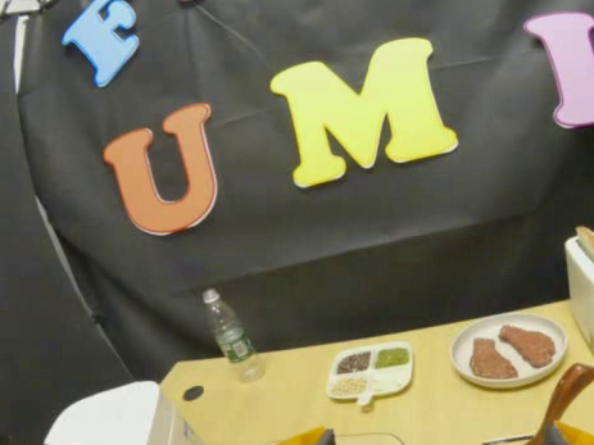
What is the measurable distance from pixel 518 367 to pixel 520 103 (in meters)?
0.609

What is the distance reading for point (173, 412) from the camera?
0.526 metres

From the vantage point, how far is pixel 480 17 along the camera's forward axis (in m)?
0.759

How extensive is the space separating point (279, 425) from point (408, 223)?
0.523m

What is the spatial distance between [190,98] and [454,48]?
24.08 inches

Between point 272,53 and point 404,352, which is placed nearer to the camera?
point 404,352

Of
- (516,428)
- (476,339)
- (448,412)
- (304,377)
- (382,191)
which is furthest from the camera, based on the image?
(382,191)

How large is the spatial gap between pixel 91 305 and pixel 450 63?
46.06 inches

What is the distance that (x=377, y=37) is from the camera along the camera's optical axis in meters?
0.831

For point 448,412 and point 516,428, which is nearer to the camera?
point 516,428

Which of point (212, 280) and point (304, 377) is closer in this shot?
point (304, 377)

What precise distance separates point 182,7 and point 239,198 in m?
0.607

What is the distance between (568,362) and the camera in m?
0.503

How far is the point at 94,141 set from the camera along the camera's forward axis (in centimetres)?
98.7

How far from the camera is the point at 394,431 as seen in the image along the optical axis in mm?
520

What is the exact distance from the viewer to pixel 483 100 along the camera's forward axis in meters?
0.780

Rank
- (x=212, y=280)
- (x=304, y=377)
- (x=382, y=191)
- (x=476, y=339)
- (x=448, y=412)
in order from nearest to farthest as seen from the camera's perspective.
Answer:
1. (x=448, y=412)
2. (x=476, y=339)
3. (x=304, y=377)
4. (x=382, y=191)
5. (x=212, y=280)

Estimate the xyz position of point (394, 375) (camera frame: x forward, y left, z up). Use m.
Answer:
(0.649, -0.156, -0.295)

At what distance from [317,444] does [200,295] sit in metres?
0.930

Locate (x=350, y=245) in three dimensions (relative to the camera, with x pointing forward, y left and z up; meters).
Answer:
(0.888, -0.116, -0.056)

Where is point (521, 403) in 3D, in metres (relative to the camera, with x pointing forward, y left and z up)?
(0.467, -0.303, -0.290)

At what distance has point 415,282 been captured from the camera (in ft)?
2.824

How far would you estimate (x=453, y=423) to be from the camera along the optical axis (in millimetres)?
486
